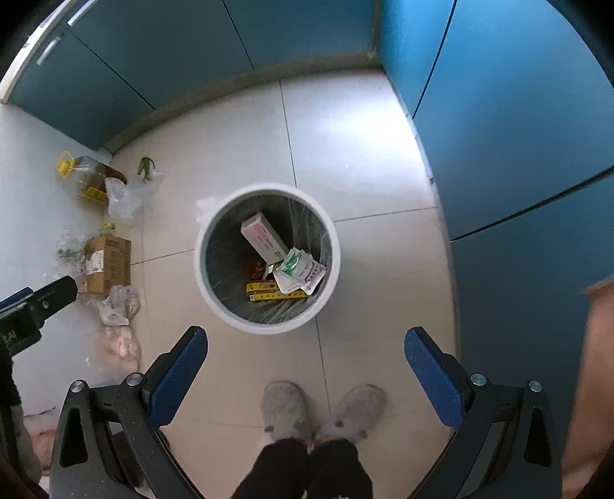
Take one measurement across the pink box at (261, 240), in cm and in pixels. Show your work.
Physical size ≈ 5.2 cm
Edge pixels: (253, 247), (275, 231)
Size in the image = √((275 - 253)² + (247 - 231)²) = 27 px
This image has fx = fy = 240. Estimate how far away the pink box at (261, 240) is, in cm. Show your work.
Distance = focal length · physical size / size in the image = 240 · 5.2 / 27 = 46.2 cm
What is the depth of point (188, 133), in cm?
71.6
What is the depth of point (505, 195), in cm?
25.1
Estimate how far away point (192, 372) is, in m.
0.093
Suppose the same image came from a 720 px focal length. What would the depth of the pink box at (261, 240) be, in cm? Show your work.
Distance = focal length · physical size / size in the image = 720 · 5.2 / 27 = 138.7 cm
